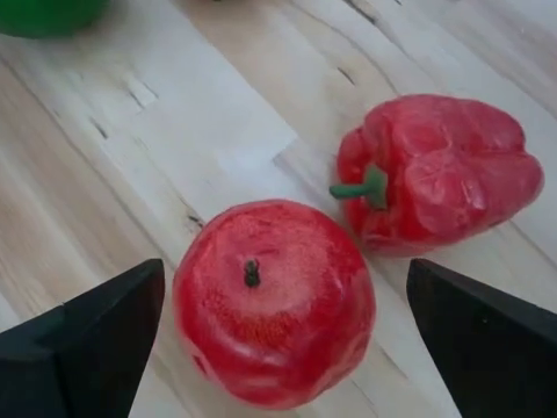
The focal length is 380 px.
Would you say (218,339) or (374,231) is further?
(374,231)

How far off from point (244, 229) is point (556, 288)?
6.46 inches

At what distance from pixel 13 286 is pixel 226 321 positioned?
14.1 centimetres

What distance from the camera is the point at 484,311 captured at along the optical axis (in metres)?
0.079

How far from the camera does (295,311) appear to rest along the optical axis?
115 millimetres

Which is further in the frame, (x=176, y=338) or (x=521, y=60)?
(x=521, y=60)

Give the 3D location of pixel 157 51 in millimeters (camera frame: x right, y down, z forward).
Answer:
(-72, -93, 216)

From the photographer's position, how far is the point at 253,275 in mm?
119

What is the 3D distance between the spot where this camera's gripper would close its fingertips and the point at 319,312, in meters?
0.018

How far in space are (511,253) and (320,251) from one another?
0.410 ft

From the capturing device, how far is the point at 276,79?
8.43 inches

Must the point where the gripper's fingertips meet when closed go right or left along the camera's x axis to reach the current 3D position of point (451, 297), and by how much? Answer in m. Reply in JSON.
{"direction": "right", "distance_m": 0.037}

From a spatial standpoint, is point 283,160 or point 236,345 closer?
point 236,345

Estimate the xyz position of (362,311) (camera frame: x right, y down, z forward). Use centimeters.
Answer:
(2.7, 3.3, 12.5)

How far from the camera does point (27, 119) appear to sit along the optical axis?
0.206 meters

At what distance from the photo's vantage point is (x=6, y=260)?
7.41 inches

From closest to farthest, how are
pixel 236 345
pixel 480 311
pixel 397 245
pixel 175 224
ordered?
pixel 480 311 → pixel 236 345 → pixel 397 245 → pixel 175 224

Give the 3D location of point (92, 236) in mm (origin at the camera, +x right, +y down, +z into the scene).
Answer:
(-99, 14, 192)

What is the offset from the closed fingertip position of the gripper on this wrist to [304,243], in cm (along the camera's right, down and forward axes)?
(0.6, -0.8, 1.7)

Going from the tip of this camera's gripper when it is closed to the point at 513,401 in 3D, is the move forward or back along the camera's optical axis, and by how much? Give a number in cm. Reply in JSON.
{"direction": "back", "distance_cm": 3.7}

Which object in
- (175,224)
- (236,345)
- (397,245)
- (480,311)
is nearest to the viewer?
(480,311)

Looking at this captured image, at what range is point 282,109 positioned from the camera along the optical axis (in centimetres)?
21.0

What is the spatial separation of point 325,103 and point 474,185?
0.098 meters

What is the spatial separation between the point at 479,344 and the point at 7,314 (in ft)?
0.687

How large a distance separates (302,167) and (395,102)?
0.206 ft

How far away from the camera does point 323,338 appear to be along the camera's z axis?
0.379 feet

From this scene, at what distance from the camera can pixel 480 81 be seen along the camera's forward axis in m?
0.216
